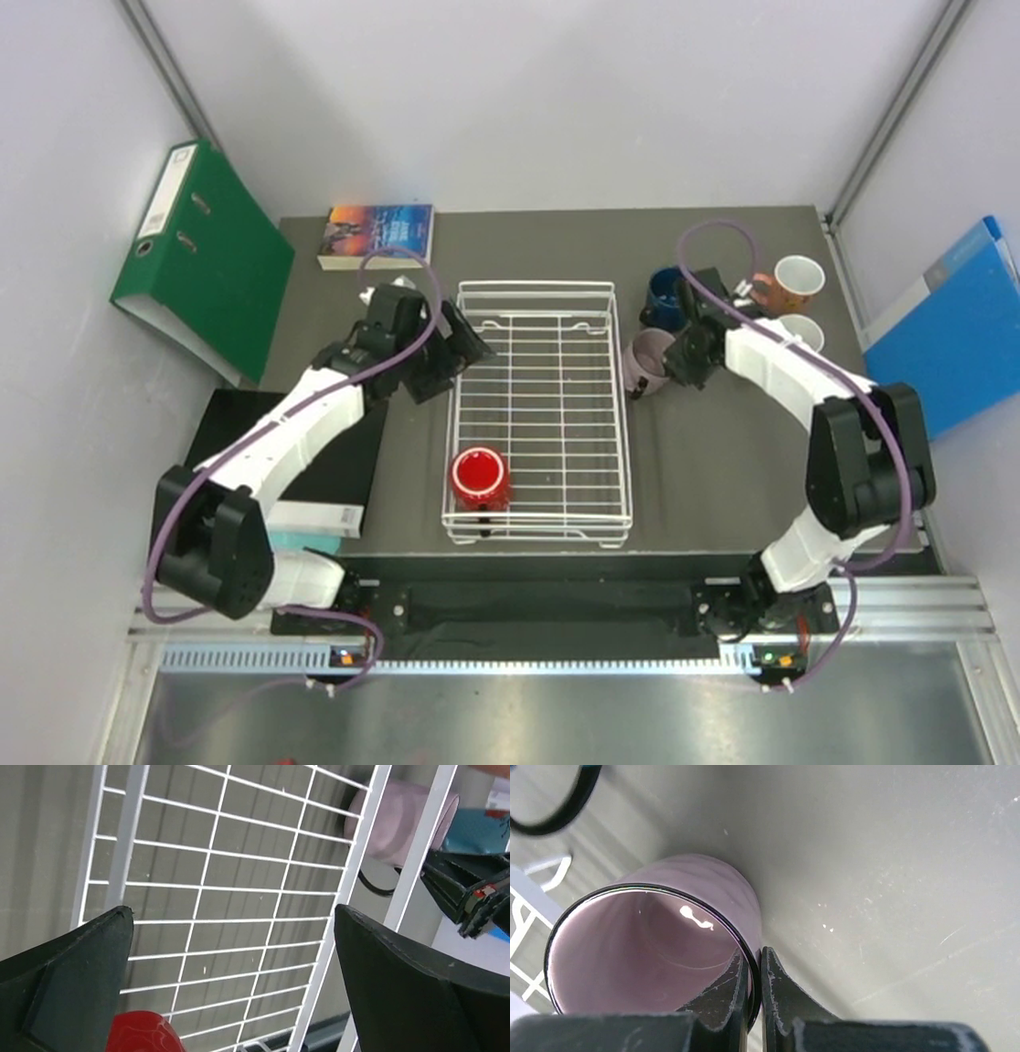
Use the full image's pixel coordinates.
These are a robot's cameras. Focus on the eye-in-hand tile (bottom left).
To be level with the grid @ [235, 831], the gripper must still advance 14.5 centimeters.
In this image, the red cup @ [148, 1050] sits on the gripper's left.
The left/right displacement of the grid @ [235, 831] relative to the tool tip is 0.3 centimeters to the right.
